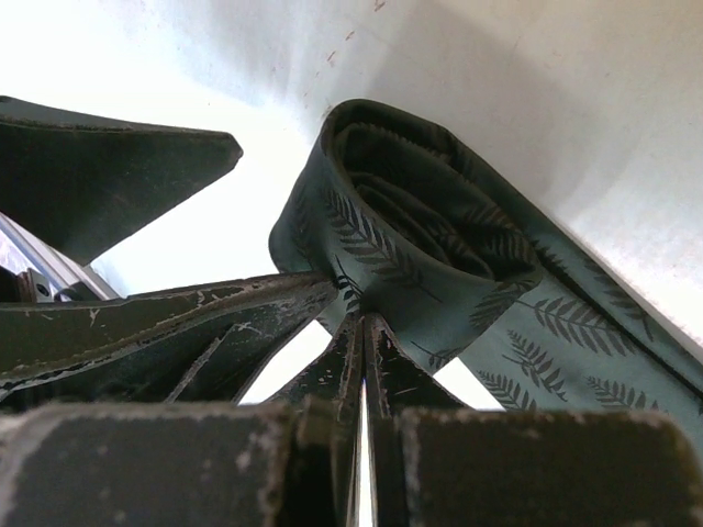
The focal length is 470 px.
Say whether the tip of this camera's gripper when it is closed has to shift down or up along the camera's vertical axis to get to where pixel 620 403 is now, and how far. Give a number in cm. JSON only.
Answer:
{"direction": "down", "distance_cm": 2.7}

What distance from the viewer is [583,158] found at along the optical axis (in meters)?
0.134

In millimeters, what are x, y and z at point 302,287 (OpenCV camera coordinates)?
(-14, 7, 135)

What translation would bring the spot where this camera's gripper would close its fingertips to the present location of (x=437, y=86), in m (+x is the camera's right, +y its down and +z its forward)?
(0.024, -0.076, 0.003)

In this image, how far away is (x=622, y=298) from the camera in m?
0.140

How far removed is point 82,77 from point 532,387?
0.299 m

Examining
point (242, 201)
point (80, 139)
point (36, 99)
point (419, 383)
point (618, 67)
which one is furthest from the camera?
point (36, 99)

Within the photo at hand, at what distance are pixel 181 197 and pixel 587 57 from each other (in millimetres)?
151

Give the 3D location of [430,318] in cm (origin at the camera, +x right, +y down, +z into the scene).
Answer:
(2.2, 1.6, 13.2)

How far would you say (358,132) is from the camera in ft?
0.460

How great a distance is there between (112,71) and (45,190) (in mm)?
133

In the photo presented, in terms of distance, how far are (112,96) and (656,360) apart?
0.295m

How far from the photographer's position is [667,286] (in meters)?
0.134

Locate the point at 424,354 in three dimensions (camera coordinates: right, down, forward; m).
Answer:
(0.022, 0.027, 0.142)

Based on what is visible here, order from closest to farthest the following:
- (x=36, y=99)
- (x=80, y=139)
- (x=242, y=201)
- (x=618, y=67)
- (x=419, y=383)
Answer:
(x=419, y=383) → (x=618, y=67) → (x=80, y=139) → (x=242, y=201) → (x=36, y=99)

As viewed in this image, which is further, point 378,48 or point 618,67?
point 378,48

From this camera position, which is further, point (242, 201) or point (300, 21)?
point (242, 201)

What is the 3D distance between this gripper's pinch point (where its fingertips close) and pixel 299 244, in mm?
32

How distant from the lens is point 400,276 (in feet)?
0.417

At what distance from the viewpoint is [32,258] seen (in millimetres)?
460

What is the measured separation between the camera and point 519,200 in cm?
14.9

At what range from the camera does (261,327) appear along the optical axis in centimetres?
13.6

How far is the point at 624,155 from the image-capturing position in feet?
0.419

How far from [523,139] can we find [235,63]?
12.9 centimetres

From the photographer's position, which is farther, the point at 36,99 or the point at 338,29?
the point at 36,99

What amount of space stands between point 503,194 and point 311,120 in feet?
0.278

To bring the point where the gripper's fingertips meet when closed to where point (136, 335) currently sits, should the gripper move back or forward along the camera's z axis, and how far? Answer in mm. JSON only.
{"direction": "back", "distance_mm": 45}
